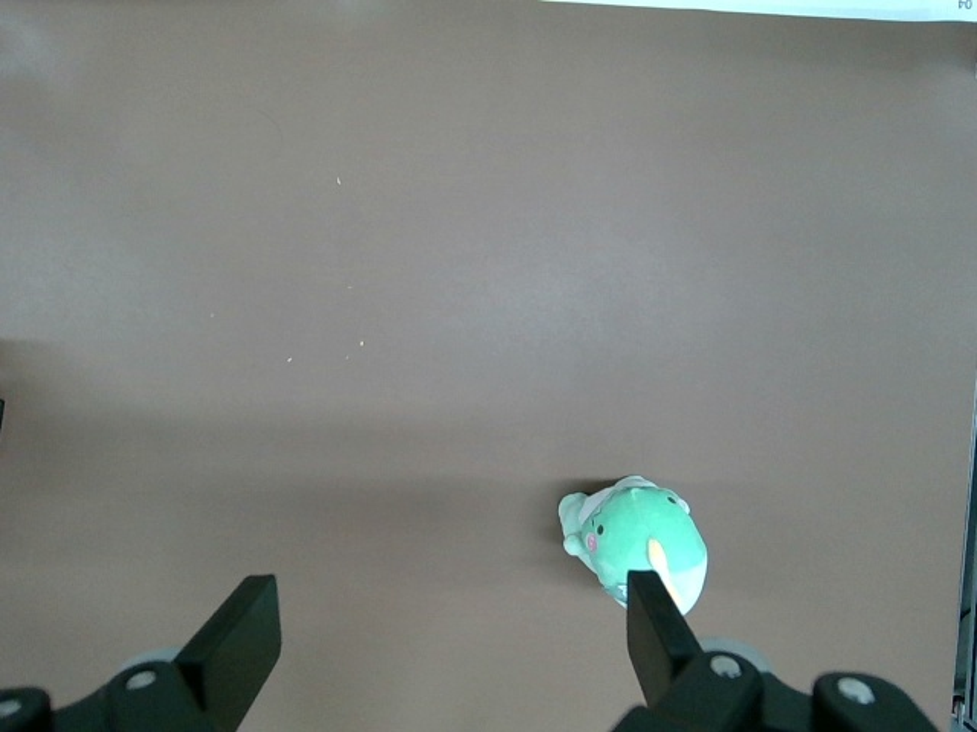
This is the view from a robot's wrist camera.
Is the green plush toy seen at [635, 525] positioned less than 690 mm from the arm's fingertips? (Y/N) Y
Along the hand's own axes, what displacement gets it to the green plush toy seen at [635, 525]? 134 mm right / 110 mm down / 319 mm forward
